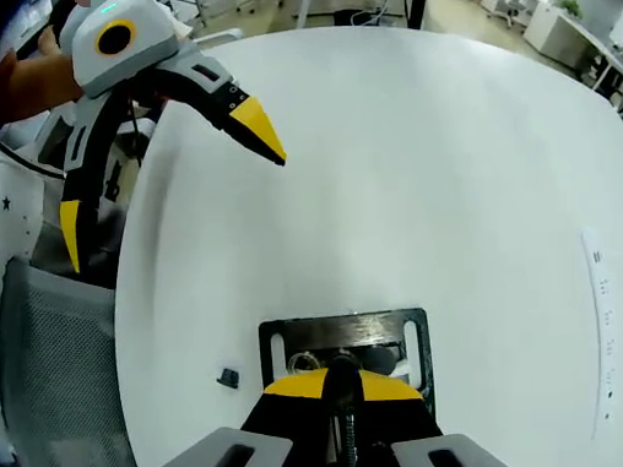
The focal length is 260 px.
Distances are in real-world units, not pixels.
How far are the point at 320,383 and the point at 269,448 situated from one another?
0.134 ft

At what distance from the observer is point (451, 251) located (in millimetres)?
211

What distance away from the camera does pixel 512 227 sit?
0.695 ft

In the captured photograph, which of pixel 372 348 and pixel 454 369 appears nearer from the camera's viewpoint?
pixel 372 348

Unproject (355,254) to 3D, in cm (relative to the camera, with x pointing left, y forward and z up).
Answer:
(-3.7, 22.0, -1.8)

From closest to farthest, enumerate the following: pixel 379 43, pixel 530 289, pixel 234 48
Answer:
pixel 530 289 < pixel 379 43 < pixel 234 48

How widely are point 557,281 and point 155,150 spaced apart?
0.52 metres

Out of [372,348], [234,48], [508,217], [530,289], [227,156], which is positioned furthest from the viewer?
[234,48]

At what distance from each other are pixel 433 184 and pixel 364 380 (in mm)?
211

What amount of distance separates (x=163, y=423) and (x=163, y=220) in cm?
21.6

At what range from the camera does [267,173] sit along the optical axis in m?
0.26

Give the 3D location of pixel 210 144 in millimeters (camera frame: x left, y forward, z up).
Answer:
(125, 288, 109)

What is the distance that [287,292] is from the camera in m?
0.21

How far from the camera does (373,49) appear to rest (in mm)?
343

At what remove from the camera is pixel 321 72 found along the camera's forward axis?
1.056 feet

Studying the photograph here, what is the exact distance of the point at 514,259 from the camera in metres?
0.20

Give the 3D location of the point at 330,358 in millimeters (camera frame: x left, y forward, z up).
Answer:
(-11, 146, -77)

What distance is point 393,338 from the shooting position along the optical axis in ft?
0.49

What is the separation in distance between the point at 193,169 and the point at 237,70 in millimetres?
203

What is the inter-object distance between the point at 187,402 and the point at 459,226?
308mm

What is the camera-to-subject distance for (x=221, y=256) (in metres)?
0.23

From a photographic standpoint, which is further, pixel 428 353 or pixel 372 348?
pixel 428 353

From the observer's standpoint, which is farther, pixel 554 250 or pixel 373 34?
pixel 373 34
